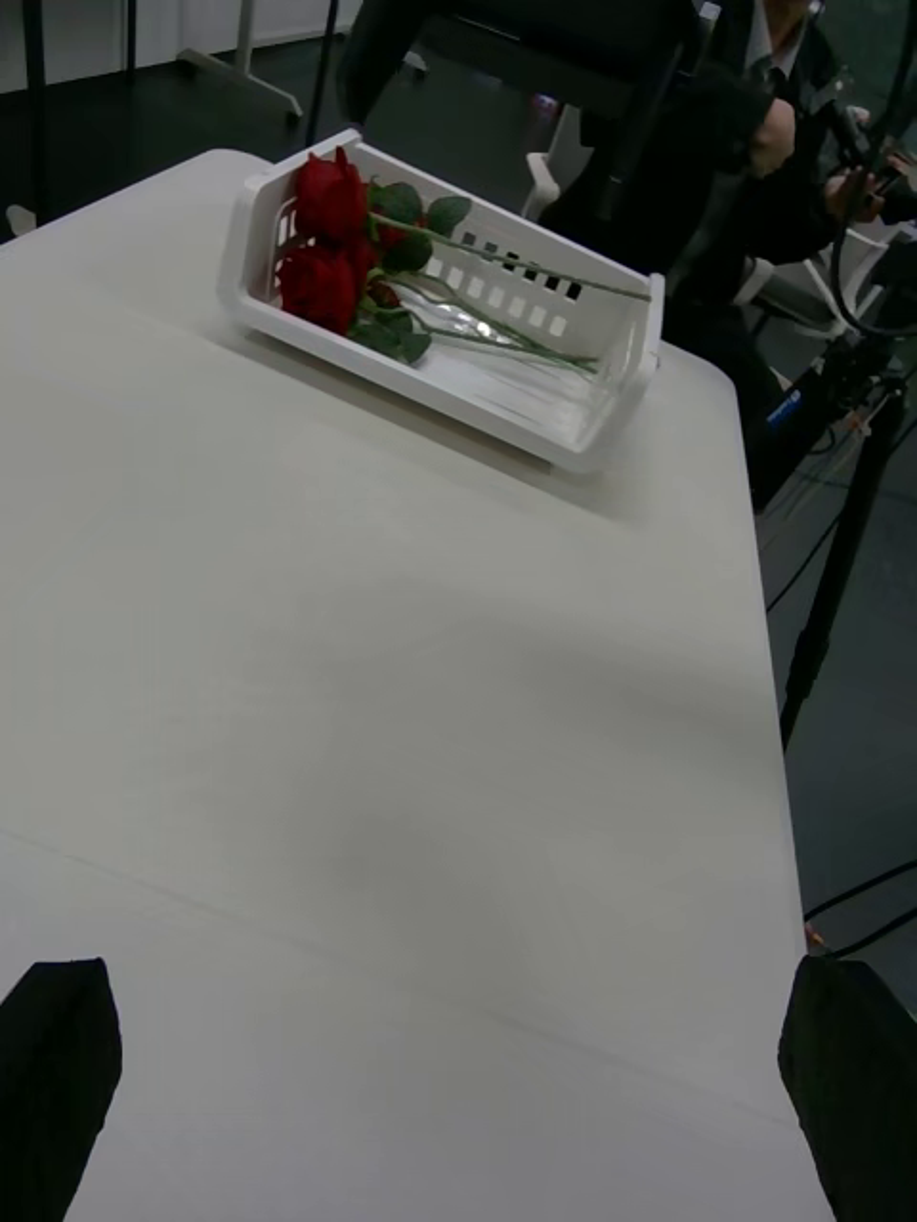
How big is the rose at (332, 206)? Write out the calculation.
Real size ≈ 7.0 cm
Opposite edges: (332, 161), (332, 241)
Size in pixels = 241 − 161 = 80 px
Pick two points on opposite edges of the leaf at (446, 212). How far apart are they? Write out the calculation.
Real size ≈ 3.8 cm
Opposite edges: (431, 205), (464, 221)
Size in pixels = √((464 − 431)² + (221 − 205)²) = 37 px
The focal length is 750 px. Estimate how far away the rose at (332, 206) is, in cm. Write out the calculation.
Depth = focal length × real size ÷ size in pixels = 750 × 7.0 ÷ 80 = 65.6 cm
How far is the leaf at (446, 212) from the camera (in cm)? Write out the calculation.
Depth = focal length × real size ÷ size in pixels = 750 × 3.8 ÷ 37 = 77.0 cm
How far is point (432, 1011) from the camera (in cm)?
34.0
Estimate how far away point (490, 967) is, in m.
0.363
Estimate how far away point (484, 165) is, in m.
3.786
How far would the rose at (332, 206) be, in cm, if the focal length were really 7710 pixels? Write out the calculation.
Depth = focal length × real size ÷ size in pixels = 7710 × 7.0 ÷ 80 = 674.6 cm
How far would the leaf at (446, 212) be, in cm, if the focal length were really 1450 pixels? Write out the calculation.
Depth = focal length × real size ÷ size in pixels = 1450 × 3.8 ÷ 37 = 148.9 cm
